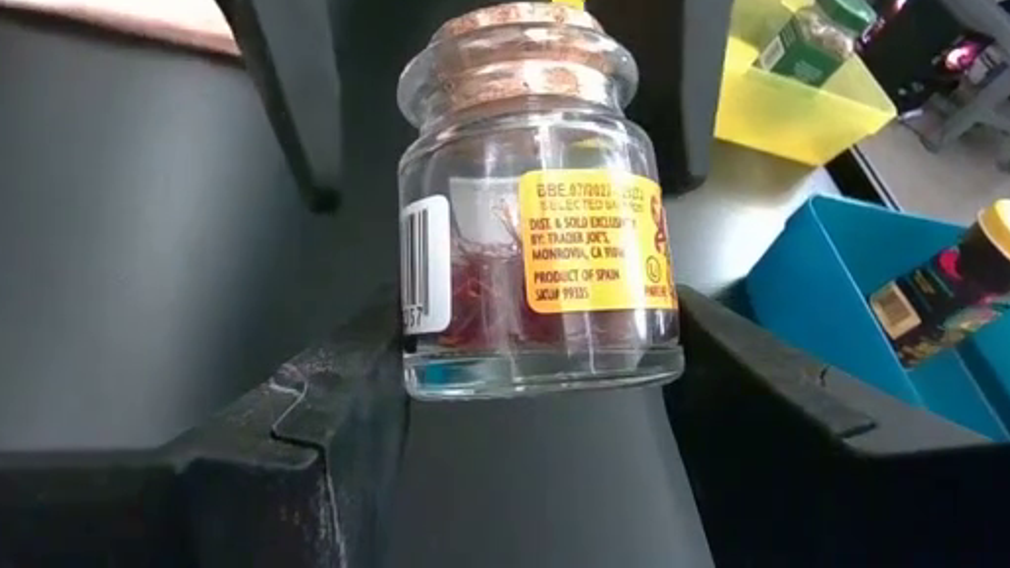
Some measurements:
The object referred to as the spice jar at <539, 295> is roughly 0.053 m long.
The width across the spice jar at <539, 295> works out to 0.036 m.
